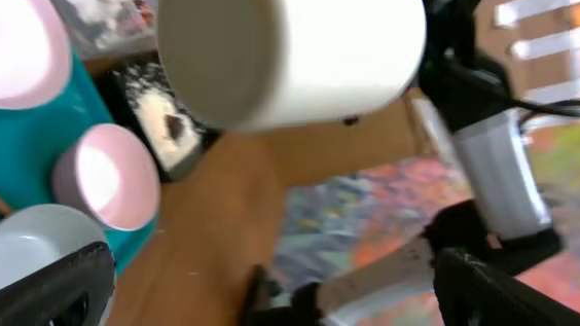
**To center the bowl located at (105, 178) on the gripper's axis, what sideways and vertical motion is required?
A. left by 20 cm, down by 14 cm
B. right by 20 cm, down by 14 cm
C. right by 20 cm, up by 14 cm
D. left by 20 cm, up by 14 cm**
A.

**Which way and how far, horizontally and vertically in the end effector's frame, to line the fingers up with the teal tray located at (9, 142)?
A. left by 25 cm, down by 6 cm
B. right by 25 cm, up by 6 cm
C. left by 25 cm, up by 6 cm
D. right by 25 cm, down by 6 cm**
A.

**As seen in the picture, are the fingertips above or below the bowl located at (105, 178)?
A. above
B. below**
B.

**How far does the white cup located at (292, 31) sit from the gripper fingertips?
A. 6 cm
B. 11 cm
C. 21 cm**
A.

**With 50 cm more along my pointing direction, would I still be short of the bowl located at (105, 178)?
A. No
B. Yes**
A.

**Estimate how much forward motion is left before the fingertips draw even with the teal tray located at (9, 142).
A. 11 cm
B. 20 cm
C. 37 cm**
B.

